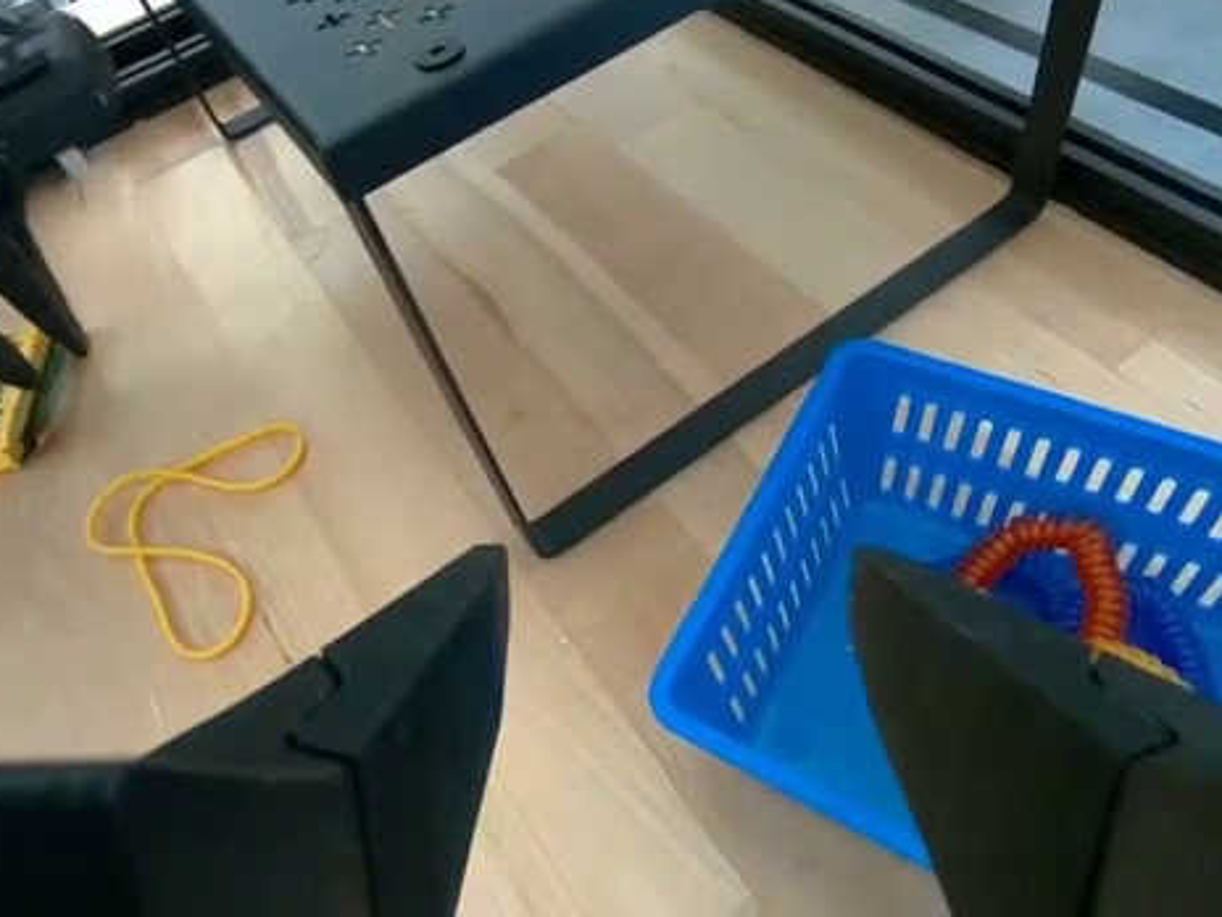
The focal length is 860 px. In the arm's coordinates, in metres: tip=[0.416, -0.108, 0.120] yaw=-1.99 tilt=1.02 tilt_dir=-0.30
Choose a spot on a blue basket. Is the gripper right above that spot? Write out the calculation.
Blue basket: pixel (933, 451)
Spot straight below the gripper: (737, 763)
Gap right in the picture ~ 0.059 m
Gap up in the picture ~ 0.086 m
Picture right, in the arm's axes = (cos(yaw), sin(yaw)) = (cos(-1.99), sin(-1.99)) = (-0.407, -0.913)
Picture up, in the arm's axes = (-sin(yaw), cos(yaw)) = (0.913, -0.407)
Move = gap right * picture right + gap up * picture up = 0.059 * (-0.407, -0.913) + 0.086 * (0.913, -0.407) = (0.055, -0.089) m
New position = tip + move = (0.416, -0.108) + (0.055, -0.089) = (0.471, -0.197) m
Length of the move = sqrt(0.055**2 + (-0.089)**2) = 0.105 m
Lined up (within 0.02 m)? 0.105 >= 0.02, so no
